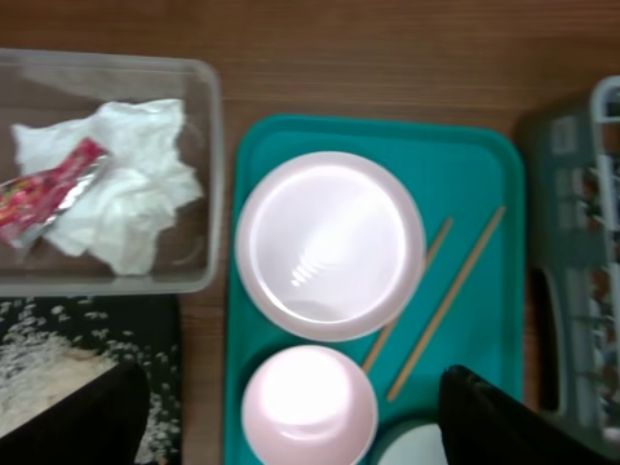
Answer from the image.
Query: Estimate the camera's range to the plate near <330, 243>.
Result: 43.2 centimeters
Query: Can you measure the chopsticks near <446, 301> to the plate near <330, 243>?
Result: 13.8 centimeters
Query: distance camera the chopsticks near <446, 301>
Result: 44.6 centimeters
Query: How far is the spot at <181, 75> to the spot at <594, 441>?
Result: 49.5 centimeters
